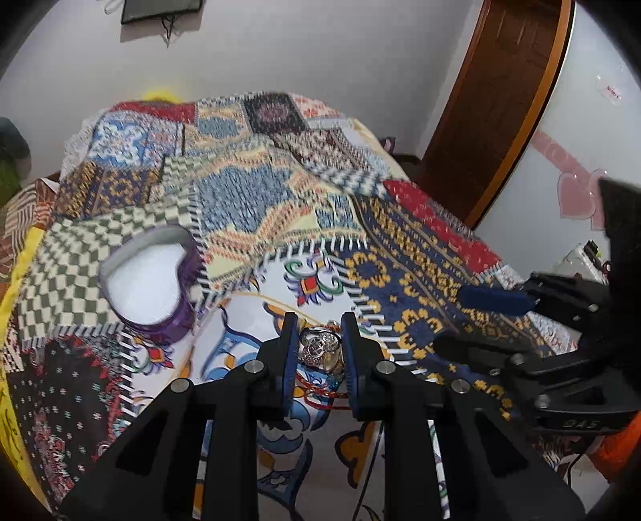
Q1. Can you tell how much farther the camera is from the spot at (508, 108) than from the spot at (204, 303)?
A1. I'd say 886 millimetres.

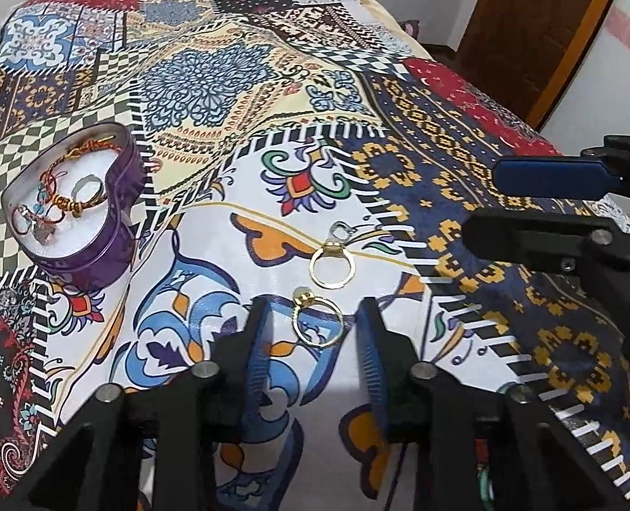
Q2. Can you tell how much farther the camera is from the spot at (423, 37) than from the spot at (514, 2)?
A2. I'd say 475 millimetres.

